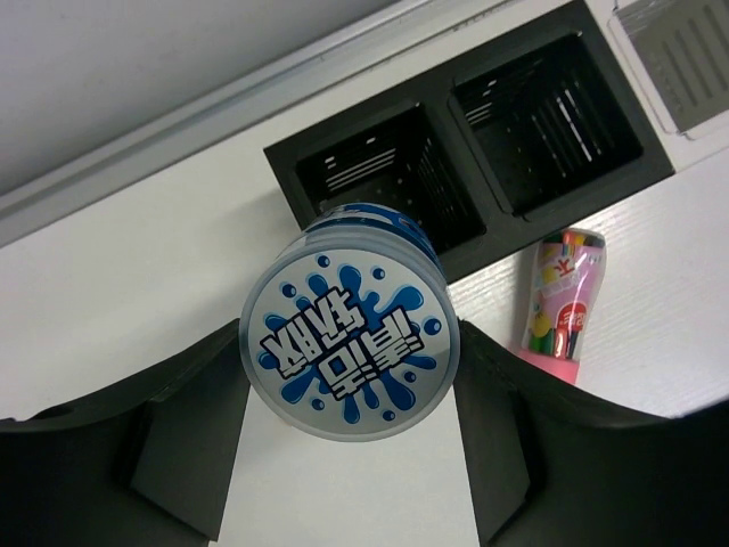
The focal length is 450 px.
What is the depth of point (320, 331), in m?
0.125
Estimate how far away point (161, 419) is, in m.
0.082
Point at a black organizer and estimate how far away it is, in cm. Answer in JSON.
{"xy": [522, 136], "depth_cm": 33.6}
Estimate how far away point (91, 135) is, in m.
0.392
